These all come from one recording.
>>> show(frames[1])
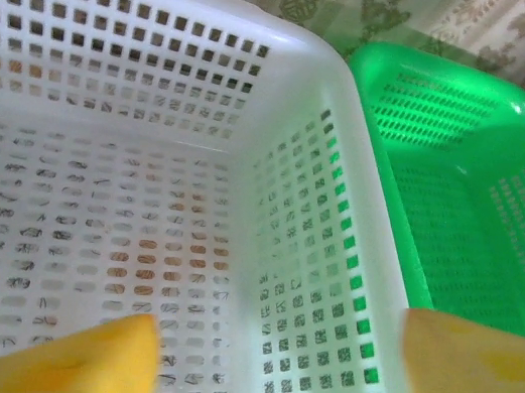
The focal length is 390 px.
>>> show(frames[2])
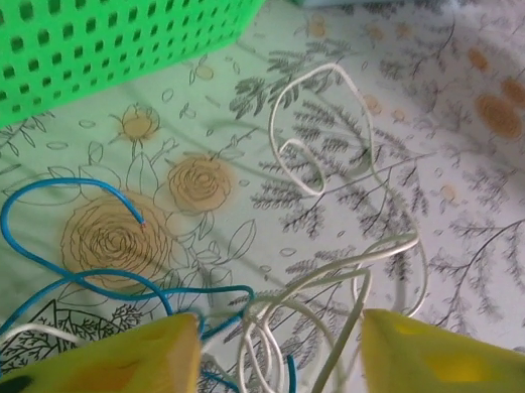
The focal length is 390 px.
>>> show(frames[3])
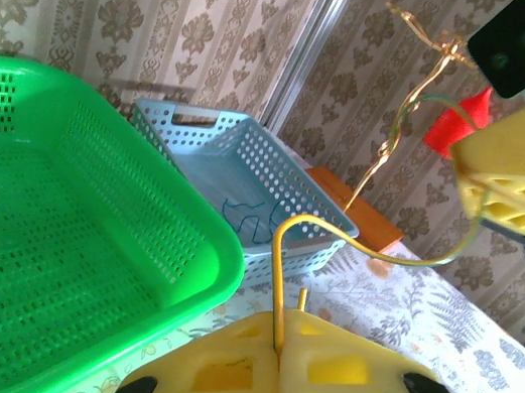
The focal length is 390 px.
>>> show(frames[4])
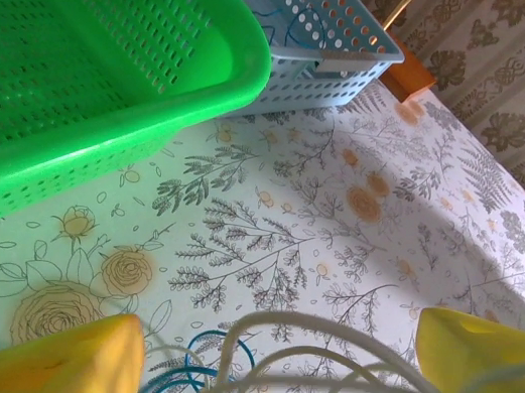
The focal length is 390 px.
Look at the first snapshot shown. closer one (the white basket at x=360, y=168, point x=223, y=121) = The white basket at x=360, y=168.
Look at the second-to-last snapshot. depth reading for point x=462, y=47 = 67.0 cm.
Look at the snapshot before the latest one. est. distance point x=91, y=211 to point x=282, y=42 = 54.7 cm.
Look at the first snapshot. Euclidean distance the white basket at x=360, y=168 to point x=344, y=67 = 7.6 cm.
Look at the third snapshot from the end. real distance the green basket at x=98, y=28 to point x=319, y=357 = 14.2 cm.
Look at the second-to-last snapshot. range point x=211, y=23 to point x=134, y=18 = 14.4 cm.
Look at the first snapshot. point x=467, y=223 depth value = 38.8 cm.
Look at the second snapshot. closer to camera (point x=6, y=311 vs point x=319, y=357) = Point x=6, y=311.
